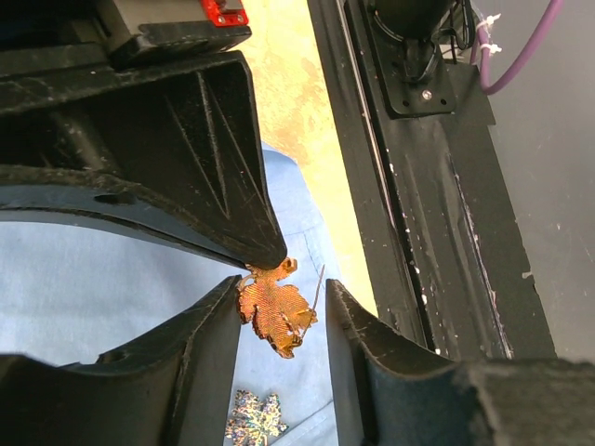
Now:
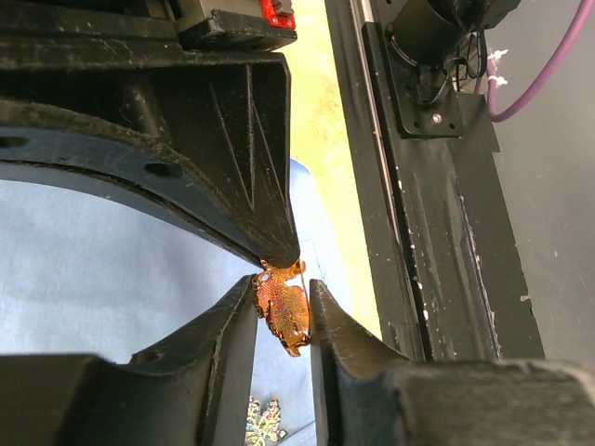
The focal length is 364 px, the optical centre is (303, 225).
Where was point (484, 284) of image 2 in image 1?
[484, 264]
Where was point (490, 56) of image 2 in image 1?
[482, 22]
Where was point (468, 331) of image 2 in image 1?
[468, 312]
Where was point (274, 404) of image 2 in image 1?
[274, 399]
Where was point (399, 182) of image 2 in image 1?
[390, 165]
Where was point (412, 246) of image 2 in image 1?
[407, 230]
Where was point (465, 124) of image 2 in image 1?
[457, 99]
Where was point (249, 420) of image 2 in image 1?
[250, 416]
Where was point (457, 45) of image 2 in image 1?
[445, 14]
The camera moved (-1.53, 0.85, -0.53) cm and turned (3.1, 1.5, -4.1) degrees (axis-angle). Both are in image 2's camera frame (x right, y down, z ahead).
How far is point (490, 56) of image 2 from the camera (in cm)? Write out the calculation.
Same point in image 1: (482, 22)
Lens distortion: small
With the camera's turn undone = (482, 22) rotated by (-3.1, -1.5, 4.1) degrees = (478, 62)
Parallax in x = 478 - 490 = -12 px
Pixels from centre = 478 - 303 = 175 px
Depth = (focal length * move right - pixels from centre * move ahead) / parallax = (364 * (-1.53) - 175 * (-0.53)) / (-12) = (-556.92 - (-92.75)) / (-12) = -464.17 / (-12) = 38.7 cm
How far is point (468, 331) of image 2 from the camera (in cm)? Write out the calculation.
Same point in image 1: (468, 312)
Lens distortion: small
With the camera's turn undone = (468, 312) rotated by (-3.1, -1.5, 4.1) degrees = (452, 343)
Parallax in x = 452 - 468 = -16 px
Pixels from centre = 452 - 303 = 149 px
Depth = (focal length * move right - pixels from centre * move ahead) / parallax = (364 * (-1.53) - 149 * (-0.53)) / (-16) = (-556.92 - (-78.97)) / (-16) = -477.95 / (-16) = 29.9 cm
